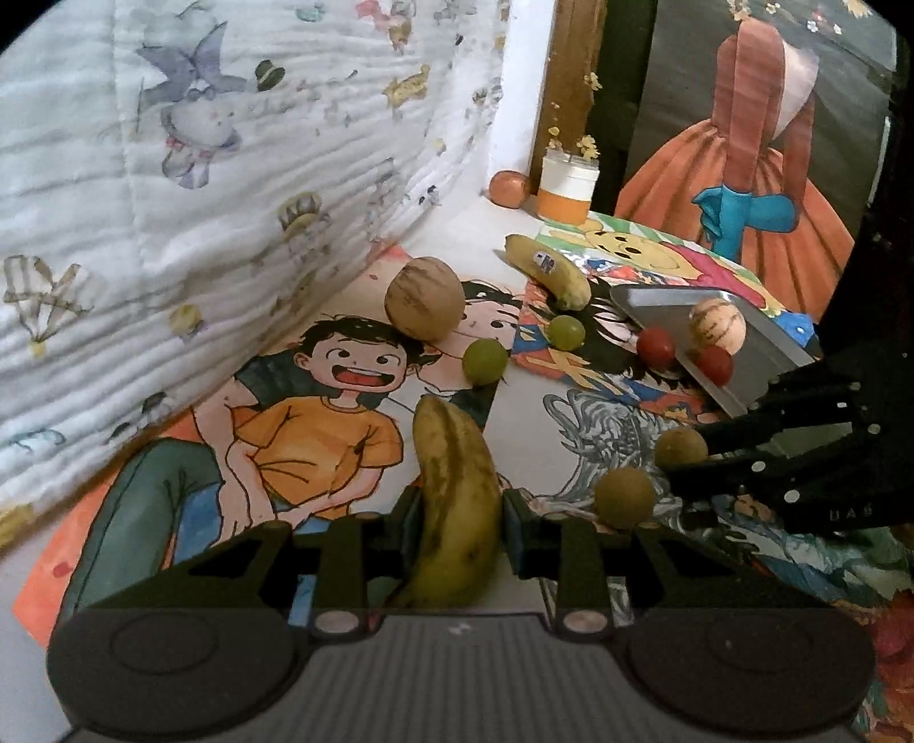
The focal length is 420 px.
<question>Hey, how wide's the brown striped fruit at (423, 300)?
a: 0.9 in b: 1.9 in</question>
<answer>b: 1.9 in</answer>
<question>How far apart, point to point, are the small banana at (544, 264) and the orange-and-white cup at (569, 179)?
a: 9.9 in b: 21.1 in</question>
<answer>a: 9.9 in</answer>
